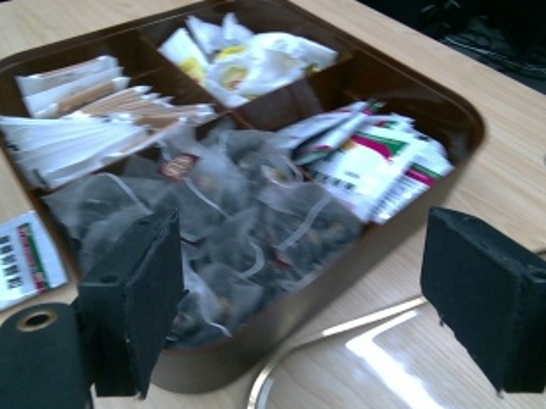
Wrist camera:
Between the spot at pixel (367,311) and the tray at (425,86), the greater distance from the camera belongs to the tray at (425,86).
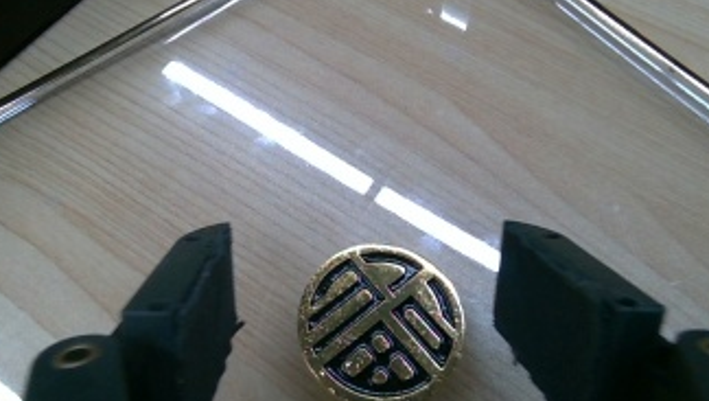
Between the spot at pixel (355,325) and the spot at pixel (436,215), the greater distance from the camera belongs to the spot at pixel (436,215).
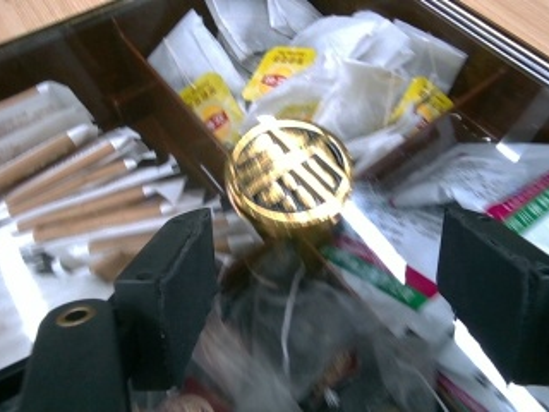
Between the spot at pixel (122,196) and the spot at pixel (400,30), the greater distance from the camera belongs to the spot at pixel (400,30).
